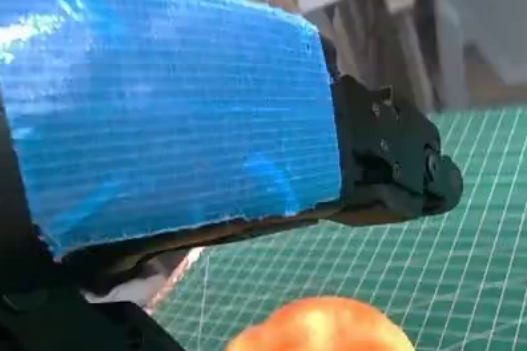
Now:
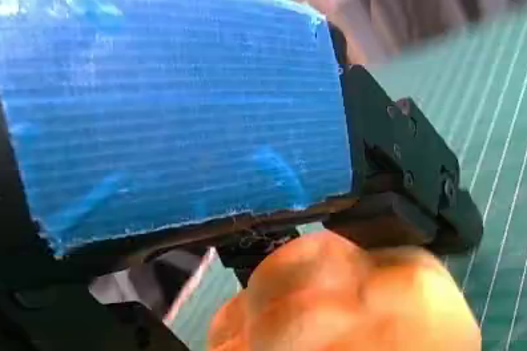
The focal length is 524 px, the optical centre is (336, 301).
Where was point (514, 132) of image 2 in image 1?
[461, 242]
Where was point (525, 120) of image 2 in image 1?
[471, 233]
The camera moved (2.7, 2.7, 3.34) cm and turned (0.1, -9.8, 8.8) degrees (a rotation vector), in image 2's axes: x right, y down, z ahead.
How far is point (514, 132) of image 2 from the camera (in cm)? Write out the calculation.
Same point in image 1: (461, 242)
Lens distortion: small
Corrected for the turn = (461, 242) rotated by (-0.1, 9.8, -8.8) degrees = (549, 213)
Shift in y = 213 - 132 = 81 px
Pixels from centre = 213 - 301 = -88 px
Depth = (focal length × move down - pixels from centre × move ahead) / shift = (524 × 2.7 - (-88) × 3.34) / 81 = (1414.8 - (-293.92)) / 81 = 1708.72 / 81 = 21.1 cm
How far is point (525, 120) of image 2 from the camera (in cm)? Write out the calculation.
Same point in image 1: (471, 233)
Lens distortion: small
Corrected for the turn = (471, 233) rotated by (-0.1, 9.8, -8.8) degrees = (559, 202)
Shift in y = 202 - 120 = 82 px
Pixels from centre = 202 - 301 = -99 px
Depth = (focal length × move down - pixels from centre × move ahead) / shift = (524 × 2.7 - (-99) × 3.34) / 82 = (1414.8 - (-330.66)) / 82 = 1745.46 / 82 = 21.3 cm
